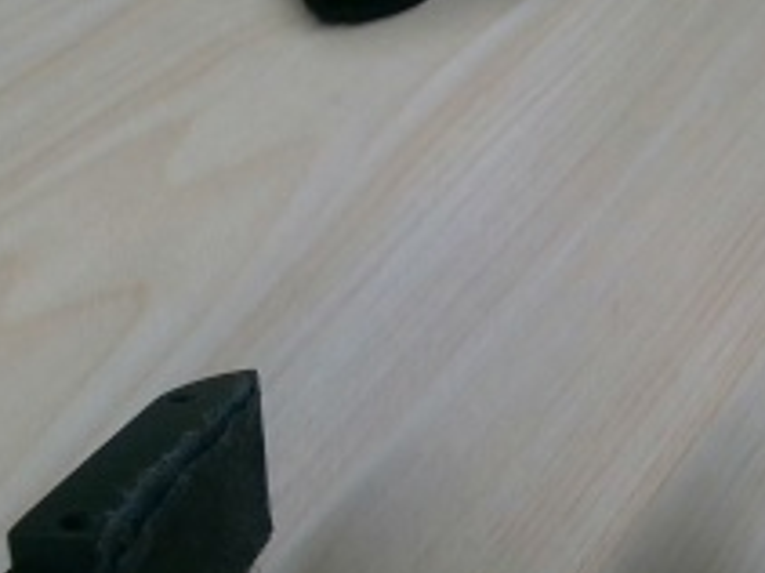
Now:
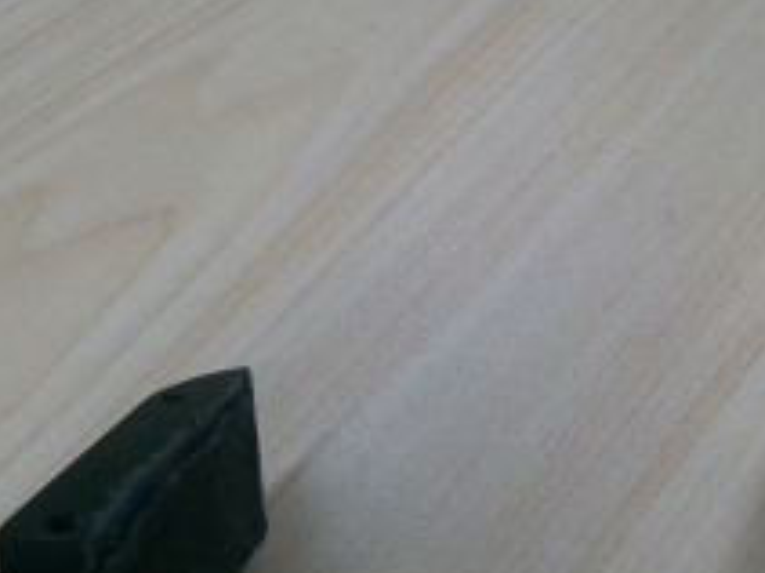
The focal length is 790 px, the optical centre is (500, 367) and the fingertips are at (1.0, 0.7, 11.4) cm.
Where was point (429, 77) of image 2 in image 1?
[394, 155]
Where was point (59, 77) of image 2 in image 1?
[27, 140]
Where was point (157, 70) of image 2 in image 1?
[126, 137]
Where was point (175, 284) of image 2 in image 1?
[149, 364]
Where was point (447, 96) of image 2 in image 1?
[411, 174]
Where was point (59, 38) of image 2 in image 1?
[26, 96]
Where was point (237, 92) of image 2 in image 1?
[206, 163]
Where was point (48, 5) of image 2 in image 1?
[13, 59]
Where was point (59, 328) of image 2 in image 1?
[35, 407]
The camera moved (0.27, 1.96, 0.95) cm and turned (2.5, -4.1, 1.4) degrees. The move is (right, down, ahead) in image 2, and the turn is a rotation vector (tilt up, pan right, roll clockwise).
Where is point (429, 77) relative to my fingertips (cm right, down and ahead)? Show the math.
In image 1: (394, 155)
Lens distortion: small
With the camera's turn undone = (394, 155) rotated by (-2.5, 4.1, -1.4) degrees = (447, 195)
Shift in y = 195 − 77 = 118 px
Pixels from centre = 195 − 367 = -172 px
Depth = (focal length × move down − pixels from centre × move ahead) ÷ shift = (790 × 1.96 − (-172) × 0.95) ÷ 118 = (1548.4 − (-163.4)) ÷ 118 = 1711.8 ÷ 118 = 14.5 cm
Right of the camera = (x − centre x) × depth ÷ focal length = (429 − 500) × 14.5 ÷ 790 = -1.3 cm
Down from the camera = (y − centre y) × depth ÷ focal length = (77 − 367) × 14.5 ÷ 790 = -5.3 cm
Offset = (right, down, depth) − fingertips = (-1.3, -5.3, 14.5) − (1.0, 0.7, 11.4) = (-2.3, -6.0, 3.1) cm
Is that point where the fingertips would close? no
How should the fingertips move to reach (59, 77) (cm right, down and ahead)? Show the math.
In image 1: (27, 140)
Lens distortion: small
With the camera's turn undone = (27, 140) rotated by (-2.5, 4.1, -1.4) degrees = (101, 195)
Shift in y = 195 − 77 = 118 px
Pixels from centre = 195 − 367 = -172 px
Depth = (focal length × move down − pixels from centre × move ahead) ÷ shift = (790 × 1.96 − (-172) × 0.95) ÷ 118 = (1548.4 − (-163.4)) ÷ 118 = 1711.8 ÷ 118 = 14.5 cm
Right of the camera = (x − centre x) × depth ÷ focal length = (59 − 500) × 14.5 ÷ 790 = -8.1 cm
Down from the camera = (y − centre y) × depth ÷ focal length = (77 − 367) × 14.5 ÷ 790 = -5.3 cm
Offset = (right, down, depth) − fingertips = (-8.1, -5.3, 14.5) − (1.0, 0.7, 11.4) = (-9.1, -6.0, 3.1) cm
Is that point where the fingertips would close? no
